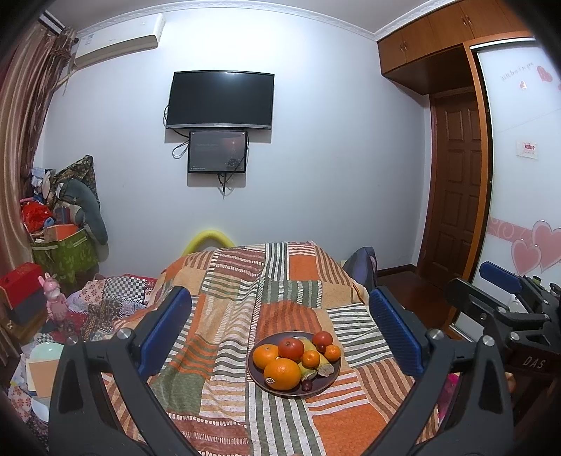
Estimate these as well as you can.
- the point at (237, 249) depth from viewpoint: 0.857 meters
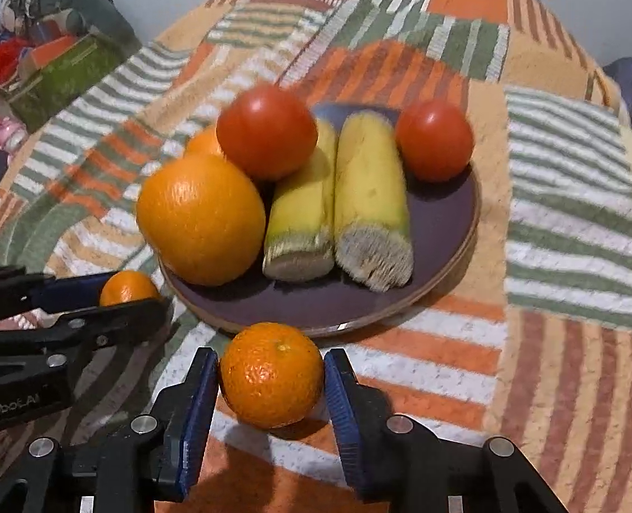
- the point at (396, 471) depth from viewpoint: 0.066 meters
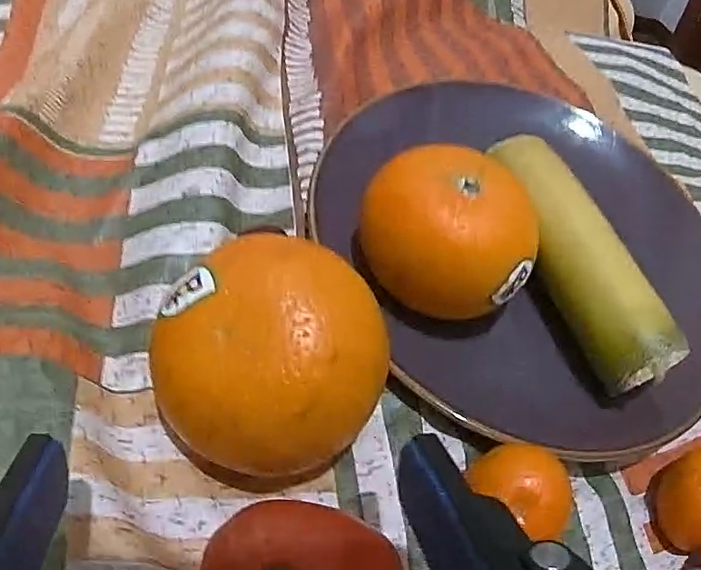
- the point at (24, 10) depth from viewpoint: 0.267 meters
